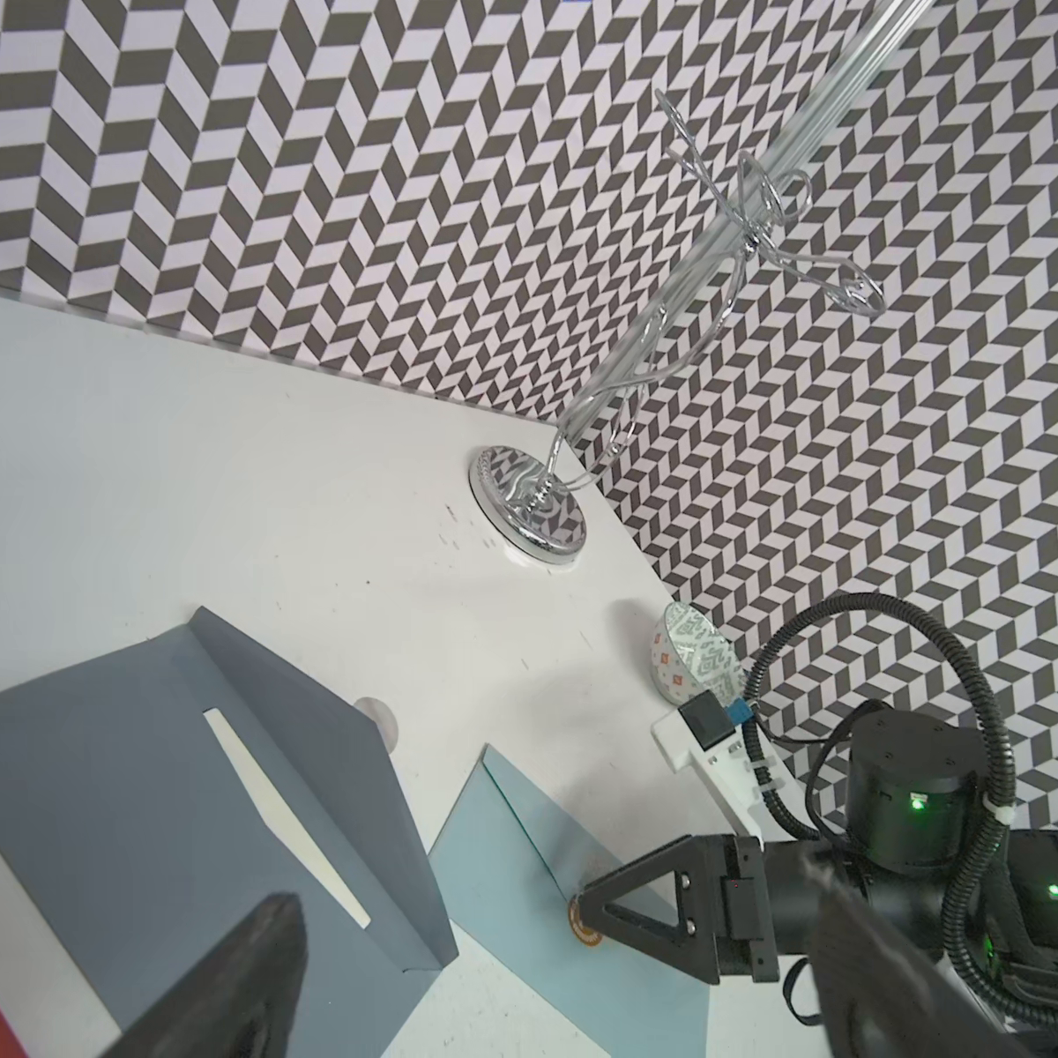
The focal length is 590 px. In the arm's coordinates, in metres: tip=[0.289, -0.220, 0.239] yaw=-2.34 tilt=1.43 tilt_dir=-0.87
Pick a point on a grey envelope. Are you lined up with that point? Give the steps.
Grey envelope: pixel (87, 765)
Where the gripper would land if it went straight down: below the picture
Error right in the picture ≈ -0.084 m
Error up in the picture ≈ 0.117 m
Picture right, in the arm's axes = (cos(yaw), sin(yaw)) = (cos(-2.34), sin(-2.34)) = (-0.696, -0.718)
Picture up, in the arm's axes = (-sin(yaw), cos(yaw)) = (0.718, -0.696)
Move = error right × picture right + error up × picture up = -0.084 × (-0.696, -0.718) + 0.117 × (0.718, -0.696) = (0.142, -0.021) m
Target = tip + move = (0.289, -0.220) + (0.142, -0.021) = (0.431, -0.241) m
Distance to move = √(0.142² + (-0.021)²) = 0.144 m
Lined up (within 0.02 m)? 0.144 ≥ 0.02, so no
